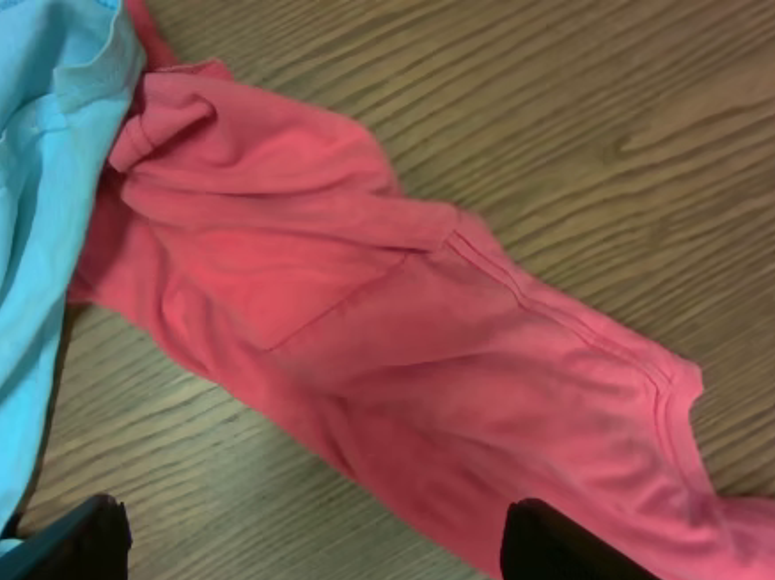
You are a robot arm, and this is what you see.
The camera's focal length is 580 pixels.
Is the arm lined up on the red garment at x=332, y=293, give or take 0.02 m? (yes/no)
No.
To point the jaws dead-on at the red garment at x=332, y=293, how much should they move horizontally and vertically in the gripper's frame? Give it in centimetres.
Right by 0.8 cm, down by 4.2 cm.
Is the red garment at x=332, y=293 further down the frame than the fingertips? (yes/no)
No.
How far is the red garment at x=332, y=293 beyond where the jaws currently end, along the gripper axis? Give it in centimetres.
20.6 cm.
